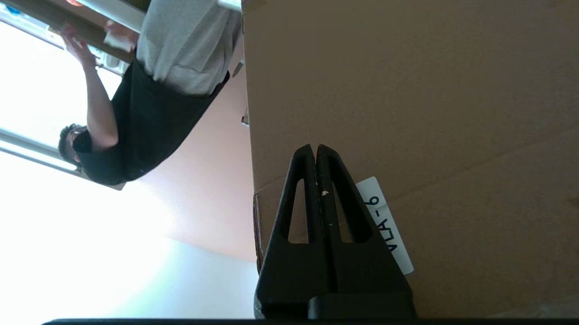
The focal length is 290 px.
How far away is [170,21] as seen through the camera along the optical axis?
740 mm

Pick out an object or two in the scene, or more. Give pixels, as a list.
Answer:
- white label (384,226)

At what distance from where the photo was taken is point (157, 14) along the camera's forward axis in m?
0.739
